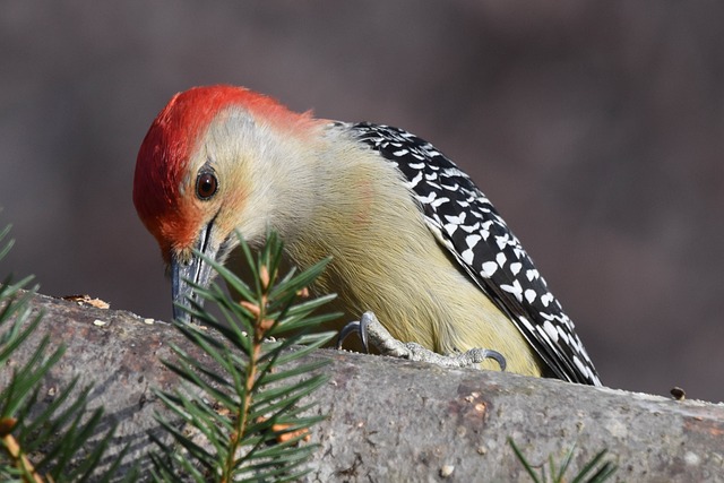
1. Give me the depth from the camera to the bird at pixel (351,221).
~0.381m
